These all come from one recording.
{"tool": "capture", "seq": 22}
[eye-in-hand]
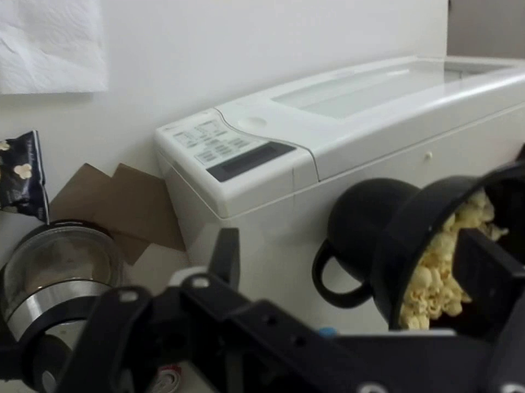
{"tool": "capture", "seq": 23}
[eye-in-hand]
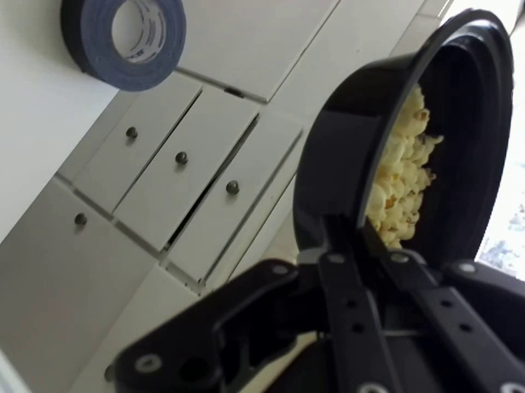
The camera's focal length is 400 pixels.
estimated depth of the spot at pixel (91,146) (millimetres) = 1084
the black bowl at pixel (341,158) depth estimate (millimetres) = 167
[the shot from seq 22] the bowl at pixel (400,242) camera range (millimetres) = 262
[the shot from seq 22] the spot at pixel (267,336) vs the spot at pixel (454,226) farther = spot at pixel (454,226)
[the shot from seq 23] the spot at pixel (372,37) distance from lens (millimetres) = 920
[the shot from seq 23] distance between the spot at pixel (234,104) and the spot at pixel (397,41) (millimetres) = 394
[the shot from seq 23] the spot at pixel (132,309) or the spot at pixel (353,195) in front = spot at pixel (353,195)
